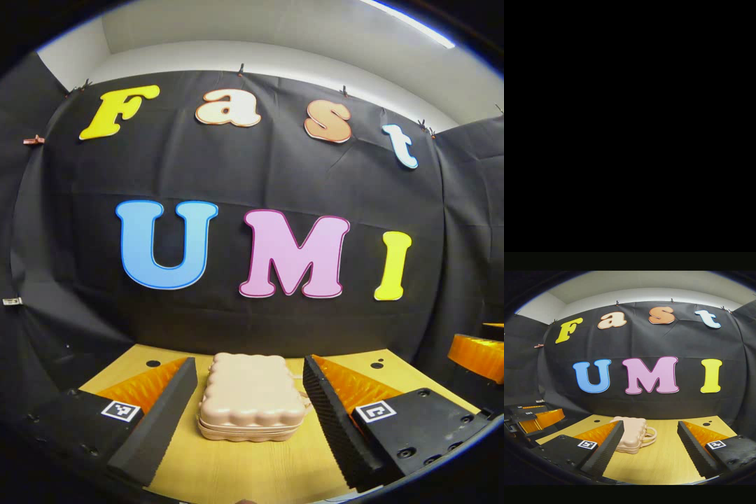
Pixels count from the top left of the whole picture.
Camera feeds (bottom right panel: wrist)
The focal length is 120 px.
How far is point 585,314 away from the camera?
88.5 cm

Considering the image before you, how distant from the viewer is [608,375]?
0.829m

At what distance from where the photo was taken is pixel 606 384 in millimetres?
822

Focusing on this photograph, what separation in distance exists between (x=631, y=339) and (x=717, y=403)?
2.862 feet

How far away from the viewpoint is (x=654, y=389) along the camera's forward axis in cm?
75.3

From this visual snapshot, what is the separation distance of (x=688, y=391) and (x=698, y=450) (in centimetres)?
72.2

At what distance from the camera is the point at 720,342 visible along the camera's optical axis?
62.3 cm

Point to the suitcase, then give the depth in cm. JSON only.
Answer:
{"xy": [634, 434], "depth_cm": 47.5}

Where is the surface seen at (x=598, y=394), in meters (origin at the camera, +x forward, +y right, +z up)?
(0.859, -0.250, -0.144)

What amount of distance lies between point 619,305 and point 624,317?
185mm

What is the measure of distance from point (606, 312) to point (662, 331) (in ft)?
1.839

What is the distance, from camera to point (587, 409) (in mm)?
909

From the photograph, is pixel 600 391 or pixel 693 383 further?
pixel 600 391

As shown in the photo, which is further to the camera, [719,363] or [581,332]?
[581,332]

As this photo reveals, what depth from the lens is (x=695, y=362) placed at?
2.216ft

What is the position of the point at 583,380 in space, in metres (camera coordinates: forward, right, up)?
(0.856, -0.384, -0.022)

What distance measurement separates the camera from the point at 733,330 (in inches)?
22.93
